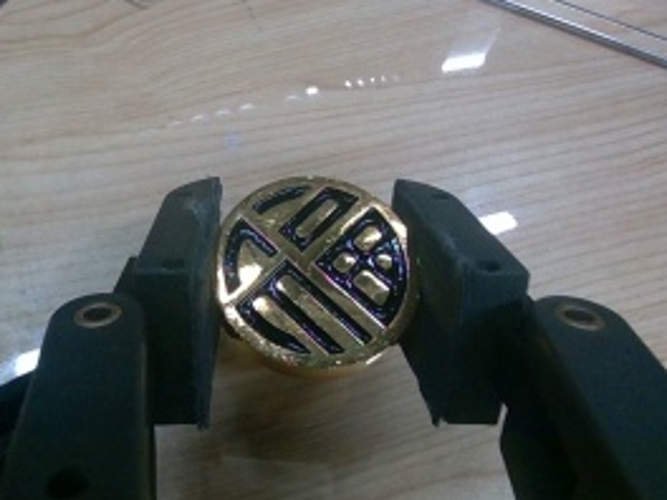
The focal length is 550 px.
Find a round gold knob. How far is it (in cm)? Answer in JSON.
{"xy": [317, 286], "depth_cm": 8.3}
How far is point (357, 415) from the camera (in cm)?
10.7
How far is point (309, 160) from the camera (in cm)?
13.7
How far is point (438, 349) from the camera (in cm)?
8.0
